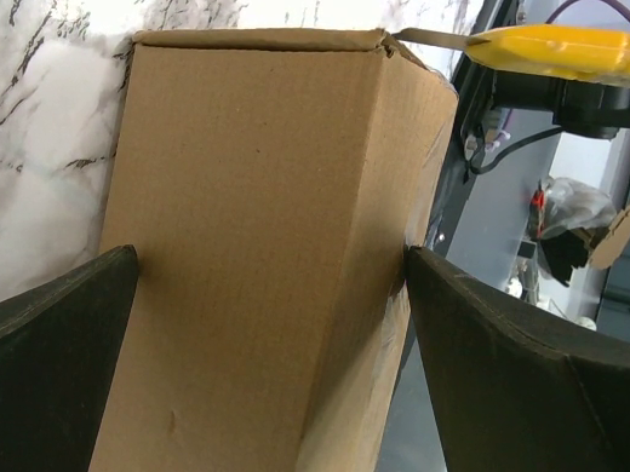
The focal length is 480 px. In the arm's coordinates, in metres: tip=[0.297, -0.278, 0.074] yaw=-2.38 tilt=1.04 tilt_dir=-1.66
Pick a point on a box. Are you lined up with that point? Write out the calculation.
Box: at (278, 161)
Spot straight below the gripper: (267, 256)
Offset right in the image ≈ -0.012 m, after correcting for the viewing angle (in raw pixels, the point is right of the landing spot)
Offset up in the image ≈ 0.034 m
Image right, in the arm's axes = (cos(yaw), sin(yaw)) = (cos(-2.38), sin(-2.38)) = (-0.724, -0.690)
Image up, in the arm's axes = (-sin(yaw), cos(yaw)) = (0.690, -0.724)
Move = offset right × image right + offset up × image up = -0.012 × (-0.724, -0.690) + 0.034 × (0.690, -0.724) = (0.032, -0.016) m
Target = tip + move = (0.297, -0.278) + (0.032, -0.016) = (0.329, -0.294) m
Length of the move = √(0.032² + (-0.016)²) = 0.036 m
Lined up (within 0.02 m)? 0.036 ≥ 0.02, so no
